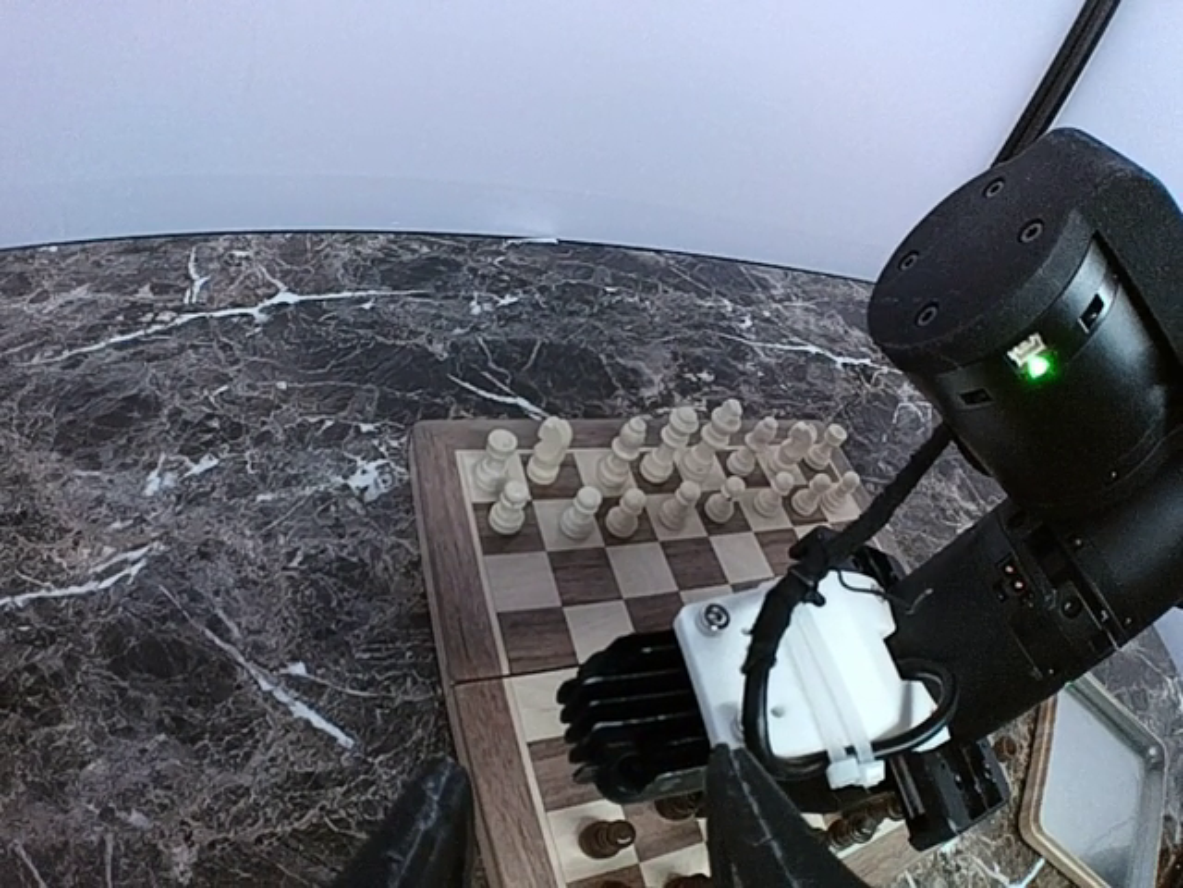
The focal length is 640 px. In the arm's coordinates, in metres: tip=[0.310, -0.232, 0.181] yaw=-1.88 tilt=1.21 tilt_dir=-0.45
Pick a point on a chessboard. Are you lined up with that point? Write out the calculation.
Chessboard: at (527, 602)
Where the gripper would land if it went straight down: (451, 870)
Error right in the picture ≈ 0.021 m
Error up in the picture ≈ 0.116 m
Picture right, in the arm's axes = (cos(yaw), sin(yaw)) = (cos(-1.88), sin(-1.88)) = (-0.304, -0.953)
Picture up, in the arm's axes = (-sin(yaw), cos(yaw)) = (0.953, -0.304)
Move = error right × picture right + error up × picture up = 0.021 × (-0.304, -0.953) + 0.116 × (0.953, -0.304) = (0.104, -0.055) m
Goal = tip + move = (0.310, -0.232) + (0.104, -0.055) = (0.414, -0.287) m
Length of the move = √(0.104² + (-0.055)²) = 0.118 m
Lined up (within 0.02 m)? 0.118 ≥ 0.02, so no
